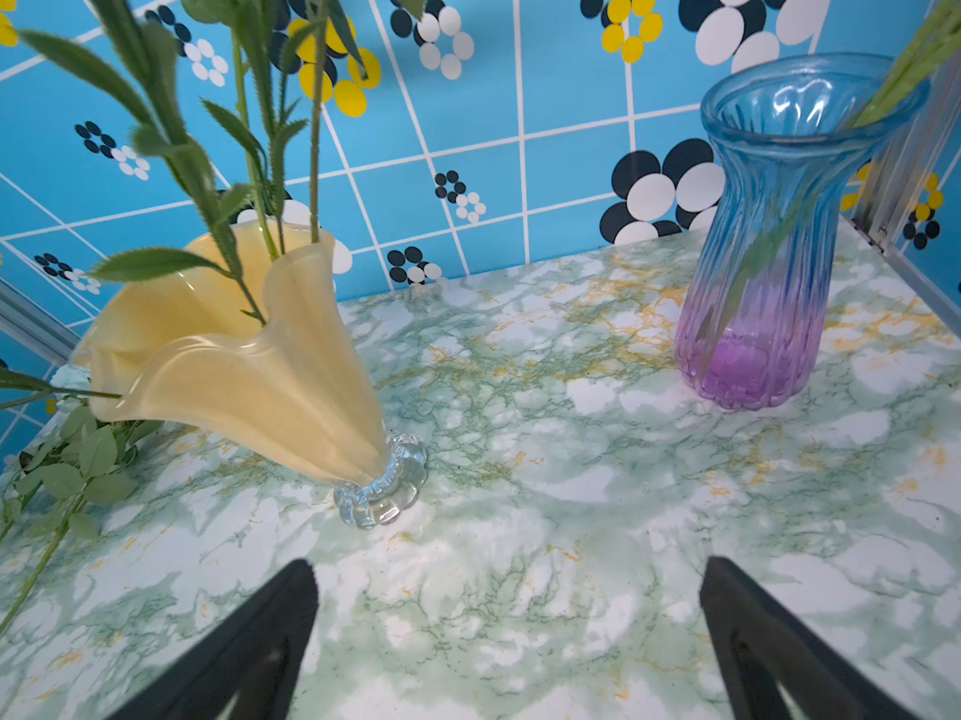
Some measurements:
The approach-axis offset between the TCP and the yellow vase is 129 millimeters.
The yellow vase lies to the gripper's left.
